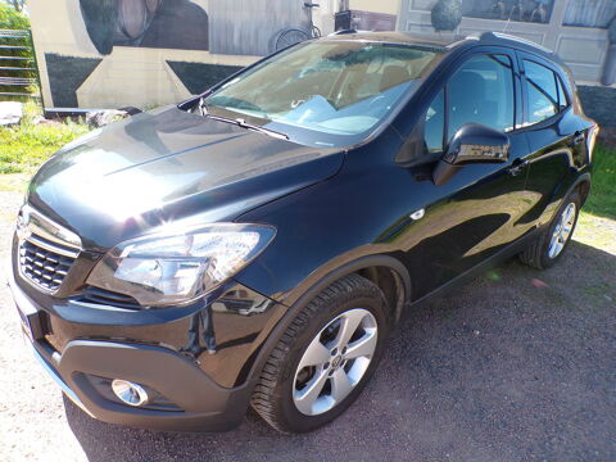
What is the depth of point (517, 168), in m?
2.25
